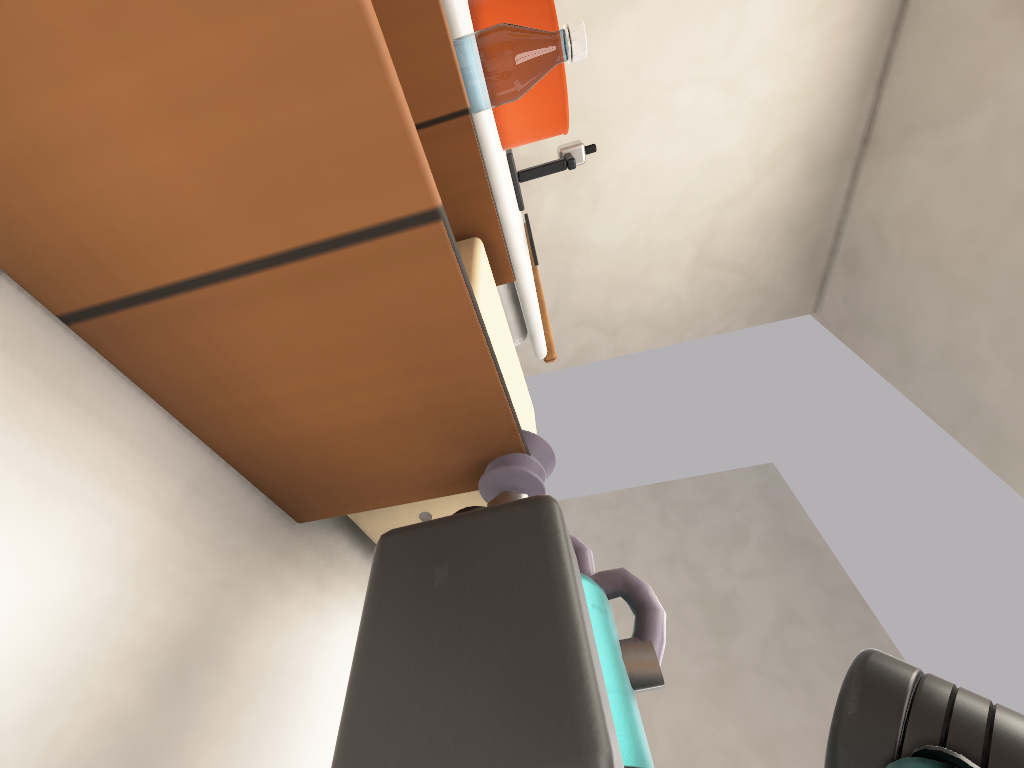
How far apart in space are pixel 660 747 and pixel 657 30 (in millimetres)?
4661

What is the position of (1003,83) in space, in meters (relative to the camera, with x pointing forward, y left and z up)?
(1.679, -2.064, 1.262)

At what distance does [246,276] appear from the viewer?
7.9cm

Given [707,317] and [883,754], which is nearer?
[883,754]

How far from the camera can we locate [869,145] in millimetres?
2374

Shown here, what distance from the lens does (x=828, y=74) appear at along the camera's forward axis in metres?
2.18

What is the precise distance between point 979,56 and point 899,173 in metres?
0.56

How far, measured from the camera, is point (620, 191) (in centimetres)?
252.6

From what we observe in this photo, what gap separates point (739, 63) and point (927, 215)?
4.210ft

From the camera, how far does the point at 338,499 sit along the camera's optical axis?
129 mm

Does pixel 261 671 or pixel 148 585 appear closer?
pixel 148 585

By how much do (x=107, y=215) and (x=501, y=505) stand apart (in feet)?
0.28

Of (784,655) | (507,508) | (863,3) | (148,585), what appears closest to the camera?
(507,508)

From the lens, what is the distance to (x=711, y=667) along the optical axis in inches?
129.42

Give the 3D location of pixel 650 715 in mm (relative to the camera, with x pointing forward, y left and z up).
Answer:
(3164, -1096, -2624)

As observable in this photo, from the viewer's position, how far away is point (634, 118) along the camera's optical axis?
89.51 inches

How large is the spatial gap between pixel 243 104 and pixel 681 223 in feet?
9.99

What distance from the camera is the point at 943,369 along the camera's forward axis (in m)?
2.22

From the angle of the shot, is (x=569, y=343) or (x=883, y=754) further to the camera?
(x=569, y=343)

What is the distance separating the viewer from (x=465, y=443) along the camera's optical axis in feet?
0.37

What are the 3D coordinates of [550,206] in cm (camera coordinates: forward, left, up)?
(256.7, -24.7, 114.0)

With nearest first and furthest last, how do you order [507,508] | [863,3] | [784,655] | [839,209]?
[507,508] → [863,3] → [839,209] → [784,655]

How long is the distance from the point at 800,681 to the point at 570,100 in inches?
173.32
